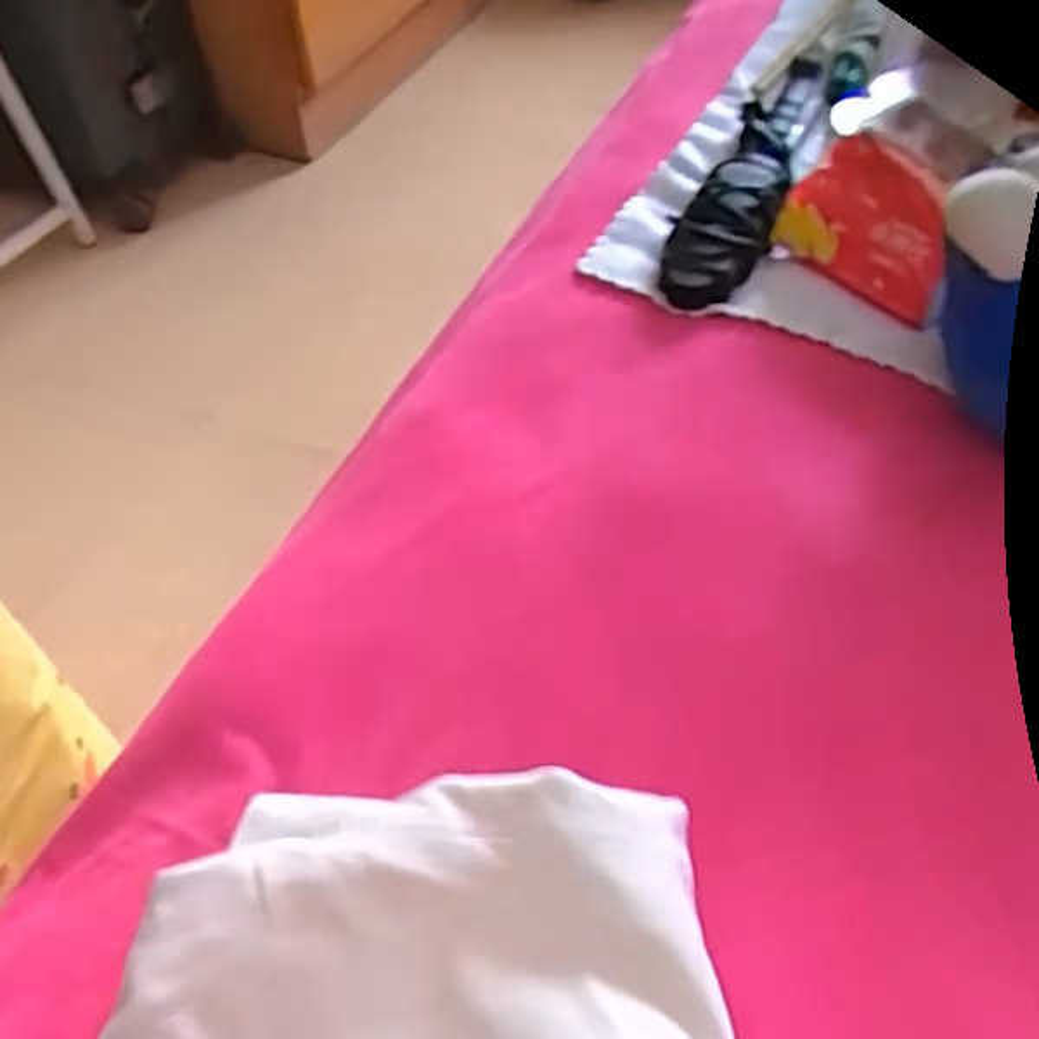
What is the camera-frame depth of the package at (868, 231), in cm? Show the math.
Edges: (791, 188), (941, 278)
Actual size across the view ≈ 10.4 cm
Size in pixels = sqrt((941 - 791)^2 + (278 - 188)^2) = 175 px
Focal length ≈ 1010 px
Distance = focal length * actual size / size in pixels = 1010 * 10.4 / 175 = 60.0 cm
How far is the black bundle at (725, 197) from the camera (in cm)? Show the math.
Edges: (782, 137), (676, 309)
Actual size across the view ≈ 13.3 cm
Size in pixels = sqrt((782 - 676)^2 + (309 - 137)^2) = 202 px
Distance = focal length * actual size / size in pixels = 1010 * 13.3 / 202 = 66.5 cm
